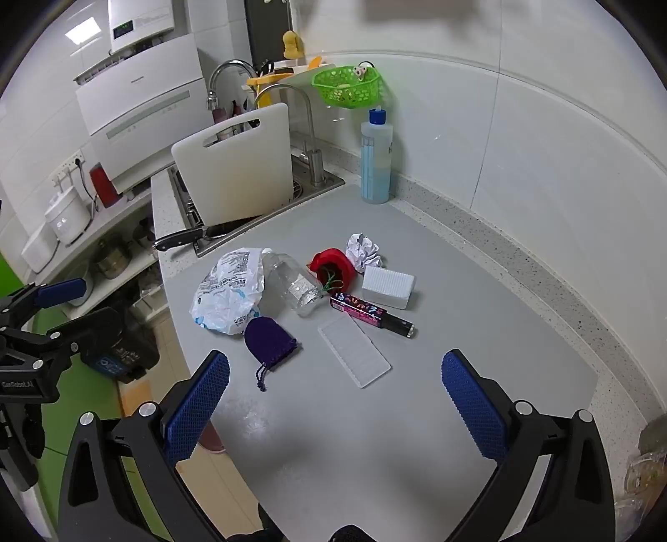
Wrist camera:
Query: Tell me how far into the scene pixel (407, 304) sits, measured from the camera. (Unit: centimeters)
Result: 38.4
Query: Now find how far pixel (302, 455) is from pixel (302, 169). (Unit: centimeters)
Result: 70.7
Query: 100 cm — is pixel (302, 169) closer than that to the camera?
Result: Yes.
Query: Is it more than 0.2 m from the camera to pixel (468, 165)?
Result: Yes.
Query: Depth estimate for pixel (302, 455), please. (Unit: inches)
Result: 10.1
